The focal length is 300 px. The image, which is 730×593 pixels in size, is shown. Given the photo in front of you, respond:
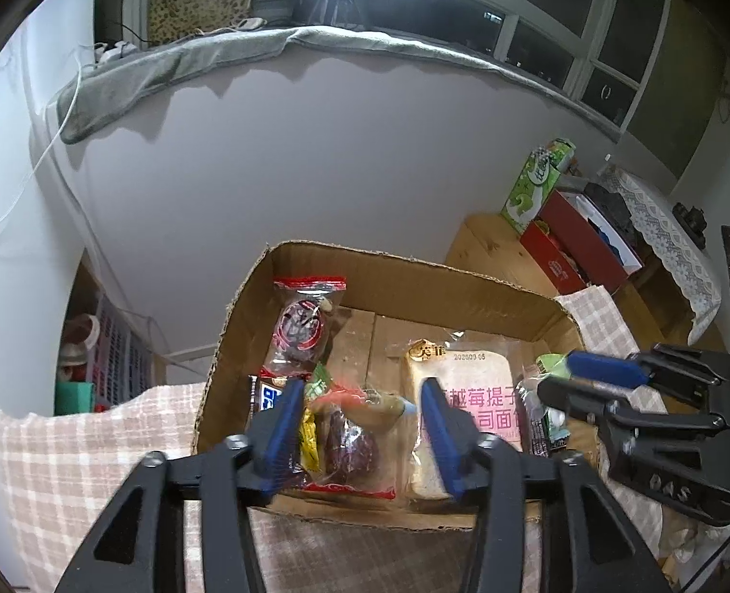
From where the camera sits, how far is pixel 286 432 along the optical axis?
0.287ft

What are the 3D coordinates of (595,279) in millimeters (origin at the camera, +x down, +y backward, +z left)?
(-50, -589, -590)

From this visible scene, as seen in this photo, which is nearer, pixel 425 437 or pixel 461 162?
pixel 425 437

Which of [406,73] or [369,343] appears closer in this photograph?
[369,343]

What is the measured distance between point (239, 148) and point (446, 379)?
48.5cm

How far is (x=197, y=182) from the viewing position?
0.452m

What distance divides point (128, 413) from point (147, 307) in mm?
603

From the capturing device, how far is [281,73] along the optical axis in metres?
0.358

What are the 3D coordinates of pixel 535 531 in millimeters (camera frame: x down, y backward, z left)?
(191, -154, -141)

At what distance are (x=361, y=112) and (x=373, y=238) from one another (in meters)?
0.342

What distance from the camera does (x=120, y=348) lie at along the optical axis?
0.549 meters

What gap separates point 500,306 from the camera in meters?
0.232

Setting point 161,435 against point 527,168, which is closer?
point 161,435

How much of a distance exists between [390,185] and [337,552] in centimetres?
64.7

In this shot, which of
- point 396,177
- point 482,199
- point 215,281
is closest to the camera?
point 396,177

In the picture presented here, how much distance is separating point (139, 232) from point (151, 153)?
179 mm

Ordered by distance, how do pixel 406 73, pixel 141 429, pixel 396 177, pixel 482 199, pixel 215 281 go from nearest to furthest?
1. pixel 141 429
2. pixel 406 73
3. pixel 396 177
4. pixel 215 281
5. pixel 482 199

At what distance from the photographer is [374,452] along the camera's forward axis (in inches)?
6.36

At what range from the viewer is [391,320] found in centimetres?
25.3

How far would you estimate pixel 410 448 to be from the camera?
6.50 inches

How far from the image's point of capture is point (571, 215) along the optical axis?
610 mm

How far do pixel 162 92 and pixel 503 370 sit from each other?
56.3 cm

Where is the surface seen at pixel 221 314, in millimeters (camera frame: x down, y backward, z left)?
(47, -766, 402)
